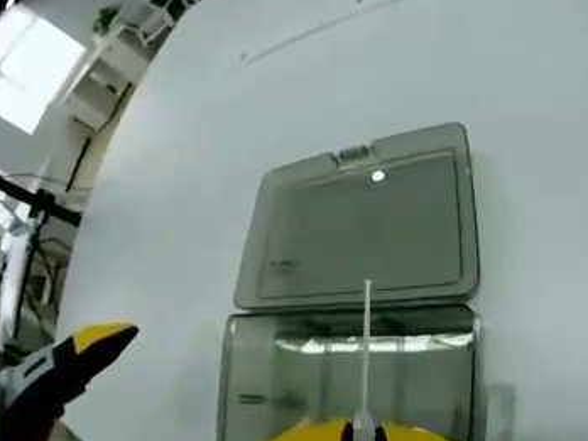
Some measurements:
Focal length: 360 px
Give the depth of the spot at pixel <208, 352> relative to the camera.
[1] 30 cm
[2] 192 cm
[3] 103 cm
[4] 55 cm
[1] 30 cm
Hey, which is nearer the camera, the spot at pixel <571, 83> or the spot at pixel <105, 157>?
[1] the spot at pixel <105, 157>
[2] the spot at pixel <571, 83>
[2] the spot at pixel <571, 83>
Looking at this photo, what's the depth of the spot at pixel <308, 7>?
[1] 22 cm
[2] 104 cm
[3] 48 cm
[3] 48 cm
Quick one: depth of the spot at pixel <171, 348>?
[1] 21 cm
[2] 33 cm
[2] 33 cm
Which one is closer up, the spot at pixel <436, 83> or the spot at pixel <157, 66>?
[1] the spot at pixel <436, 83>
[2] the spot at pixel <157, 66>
[1] the spot at pixel <436, 83>
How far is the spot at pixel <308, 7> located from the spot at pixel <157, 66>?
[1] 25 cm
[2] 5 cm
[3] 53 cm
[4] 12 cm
[3] 53 cm
